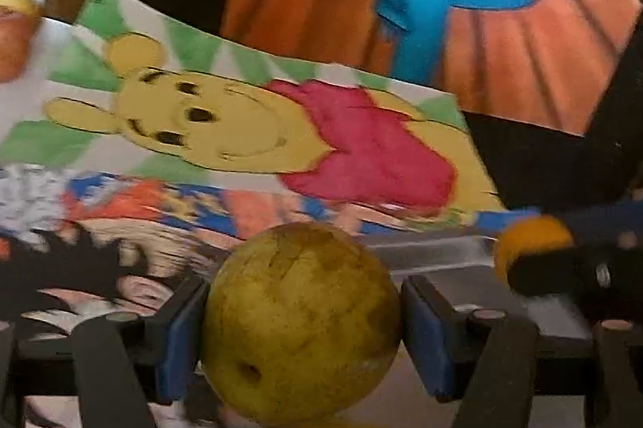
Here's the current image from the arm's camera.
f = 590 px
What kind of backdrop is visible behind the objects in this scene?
Colourful cartoon pictures
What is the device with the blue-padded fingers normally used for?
It is normally used for grasping and holding objects.
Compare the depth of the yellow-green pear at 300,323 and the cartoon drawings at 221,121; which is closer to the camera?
the yellow-green pear
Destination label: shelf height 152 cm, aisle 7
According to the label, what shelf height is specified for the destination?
152 cm
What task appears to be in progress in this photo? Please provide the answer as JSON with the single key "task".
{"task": "holding a round yellow-green fruit near a metal tray"}
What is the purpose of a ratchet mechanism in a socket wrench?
It allows the handle to turn the fastener in one direction while swinging back freely in the other.
